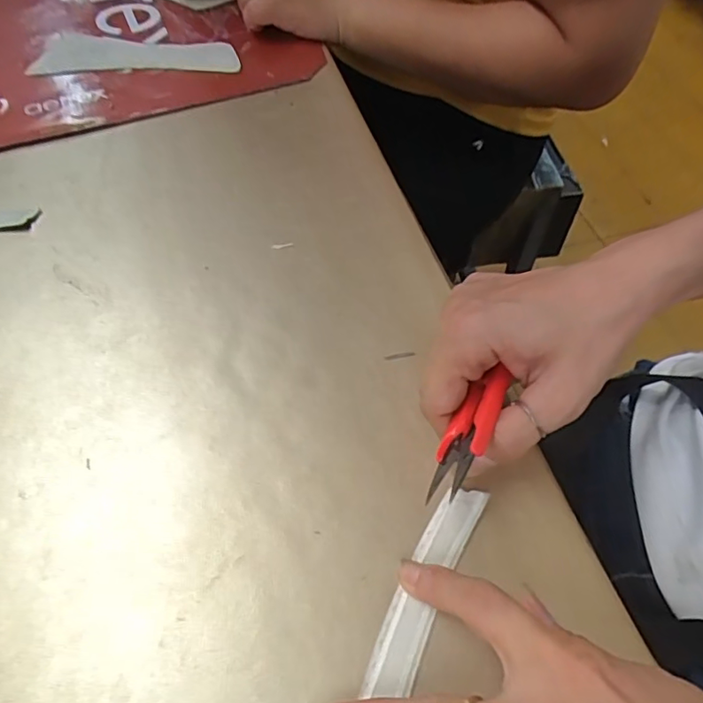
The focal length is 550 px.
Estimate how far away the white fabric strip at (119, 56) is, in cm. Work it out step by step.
Edges: (31, 63), (240, 60)
Physical size ≈ 17.7 cm
Size in the image = sqrt((240 - 31)^2 + (63 - 60)^2) = 209 px
Depth = focal length * physical size / size in the image = 550 * 17.7 / 209 = 46.6 cm
